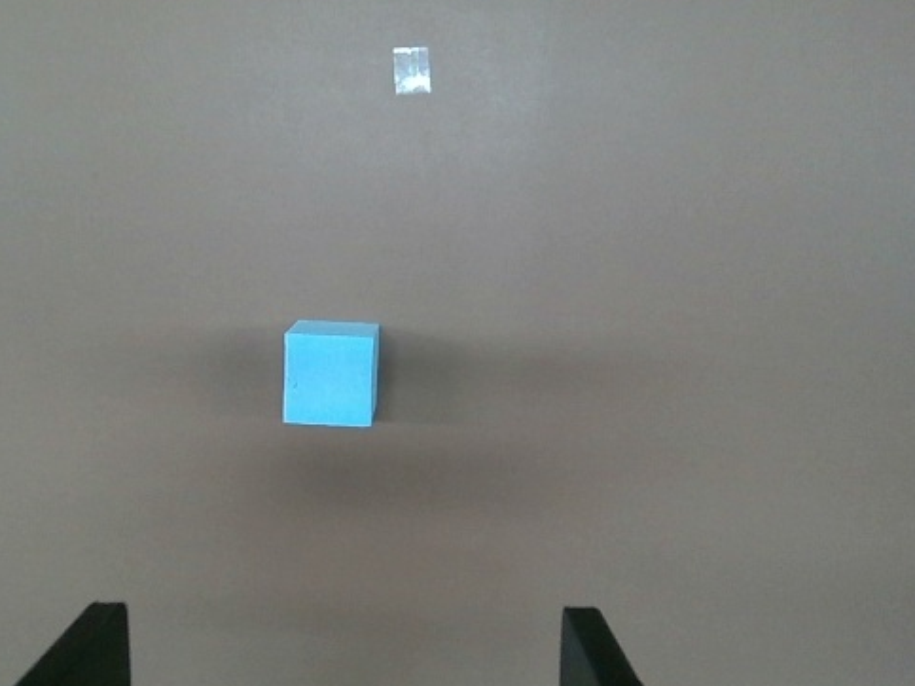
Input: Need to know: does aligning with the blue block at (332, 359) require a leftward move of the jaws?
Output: Yes.
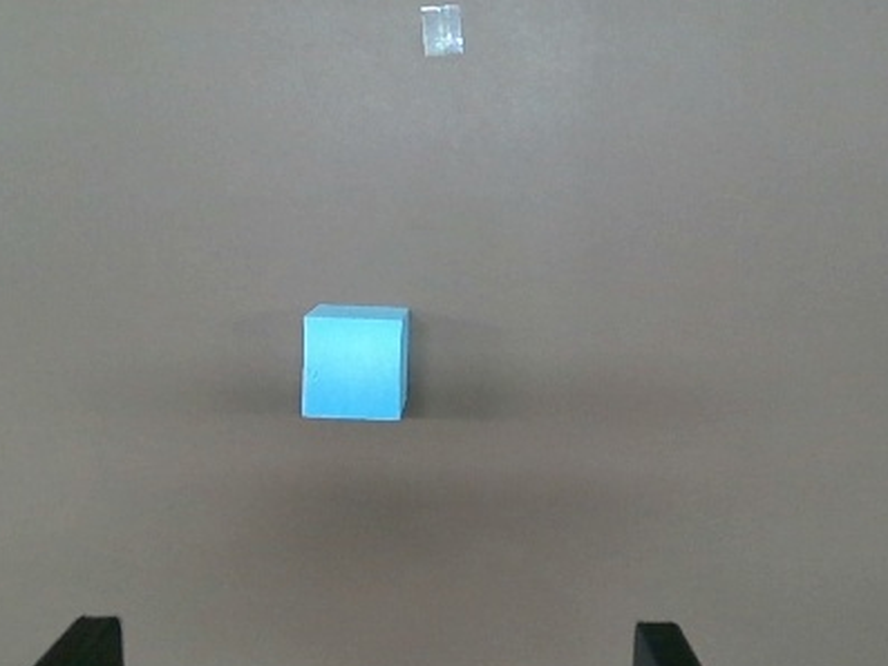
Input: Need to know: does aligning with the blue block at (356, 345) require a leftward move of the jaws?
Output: Yes.
